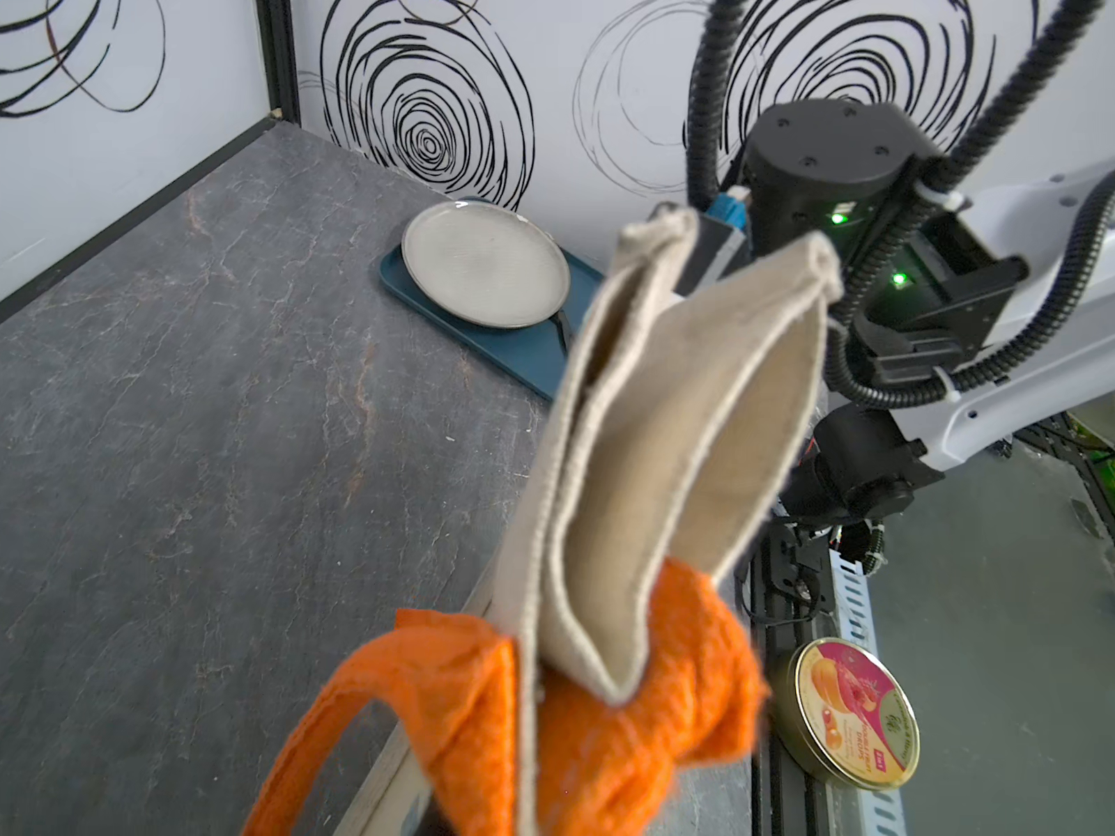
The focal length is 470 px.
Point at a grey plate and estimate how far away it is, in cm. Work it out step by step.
Location: (483, 262)
Edges: (403, 237), (568, 292)
Apparent span = √((568 − 403)² + (292 − 237)²) = 174 px
Physical span ≈ 20.4 cm
Depth = focal length × physical span / apparent span = 470 × 20.4 / 174 = 55.1 cm
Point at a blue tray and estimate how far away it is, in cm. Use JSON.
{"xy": [525, 352], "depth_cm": 52.7}
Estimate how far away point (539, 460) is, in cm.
6.4
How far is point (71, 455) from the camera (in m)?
0.36
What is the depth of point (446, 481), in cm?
42.7
